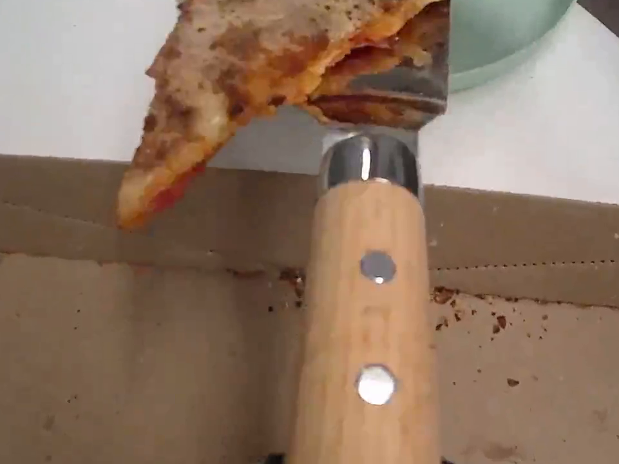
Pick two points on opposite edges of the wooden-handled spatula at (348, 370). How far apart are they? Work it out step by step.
Actual span ~ 2.5 cm
Edges: (300, 370), (434, 372)
Span in pixels = sqrt((434 - 300)**2 + (372 - 370)**2) = 134 px
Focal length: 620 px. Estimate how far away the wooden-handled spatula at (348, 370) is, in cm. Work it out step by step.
Distance = focal length * actual span / span in pixels = 620 * 2.5 / 134 = 11.6 cm
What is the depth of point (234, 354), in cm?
21.2
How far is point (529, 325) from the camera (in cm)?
21.8
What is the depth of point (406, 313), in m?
0.118
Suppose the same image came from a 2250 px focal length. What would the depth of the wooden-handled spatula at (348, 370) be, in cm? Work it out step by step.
Distance = focal length * actual span / span in pixels = 2250 * 2.5 / 134 = 42.0 cm
